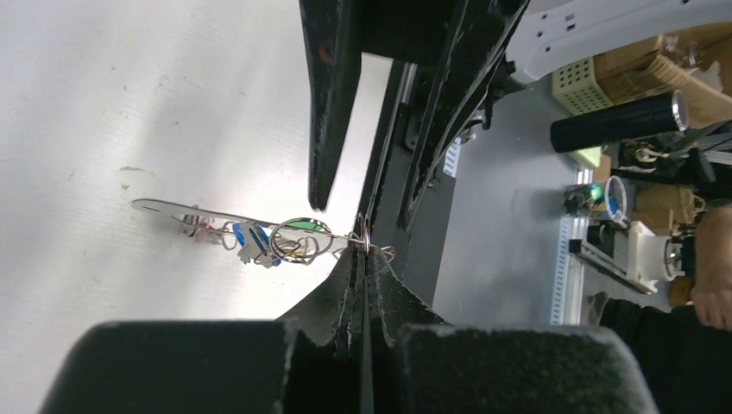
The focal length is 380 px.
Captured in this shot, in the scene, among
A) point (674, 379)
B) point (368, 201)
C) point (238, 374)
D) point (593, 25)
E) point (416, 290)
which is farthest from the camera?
point (674, 379)

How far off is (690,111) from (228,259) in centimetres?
86.0

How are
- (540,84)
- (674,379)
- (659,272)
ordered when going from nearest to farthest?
(540,84)
(674,379)
(659,272)

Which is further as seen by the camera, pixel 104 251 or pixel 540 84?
pixel 540 84

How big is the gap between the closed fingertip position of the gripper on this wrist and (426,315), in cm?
6.9

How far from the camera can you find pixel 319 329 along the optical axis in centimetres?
7.1

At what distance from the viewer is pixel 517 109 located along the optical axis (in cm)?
70.0

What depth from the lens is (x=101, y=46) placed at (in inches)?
12.19

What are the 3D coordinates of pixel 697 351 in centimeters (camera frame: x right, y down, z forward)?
(72.8, 31.6, 82.7)

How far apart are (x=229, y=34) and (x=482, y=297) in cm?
50.0

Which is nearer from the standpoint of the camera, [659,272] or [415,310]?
[415,310]

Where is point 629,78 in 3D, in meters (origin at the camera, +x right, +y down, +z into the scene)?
(0.468, -0.237, 0.671)

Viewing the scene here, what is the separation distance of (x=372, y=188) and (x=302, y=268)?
0.457ft

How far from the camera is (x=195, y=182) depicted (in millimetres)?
347

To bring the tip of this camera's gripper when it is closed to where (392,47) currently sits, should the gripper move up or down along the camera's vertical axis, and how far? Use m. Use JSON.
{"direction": "up", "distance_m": 0.091}

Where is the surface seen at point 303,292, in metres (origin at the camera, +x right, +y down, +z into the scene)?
(-0.073, 0.089, 0.405)

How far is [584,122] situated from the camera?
0.726m

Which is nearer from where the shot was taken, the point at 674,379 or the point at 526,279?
the point at 526,279

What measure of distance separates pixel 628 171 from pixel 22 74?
3.798 metres

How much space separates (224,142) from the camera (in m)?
0.365

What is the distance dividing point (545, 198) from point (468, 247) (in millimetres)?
260

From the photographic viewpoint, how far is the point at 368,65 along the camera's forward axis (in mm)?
484

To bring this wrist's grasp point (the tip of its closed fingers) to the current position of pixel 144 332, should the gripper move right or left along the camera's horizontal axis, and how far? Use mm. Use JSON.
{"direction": "left", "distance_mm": 19}

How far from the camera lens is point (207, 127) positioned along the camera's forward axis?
0.357 metres

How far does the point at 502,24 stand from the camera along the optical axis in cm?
11.3

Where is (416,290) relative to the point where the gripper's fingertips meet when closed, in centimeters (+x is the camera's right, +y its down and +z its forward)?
(6.2, 9.0, 35.6)

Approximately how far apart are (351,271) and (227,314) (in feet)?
0.941
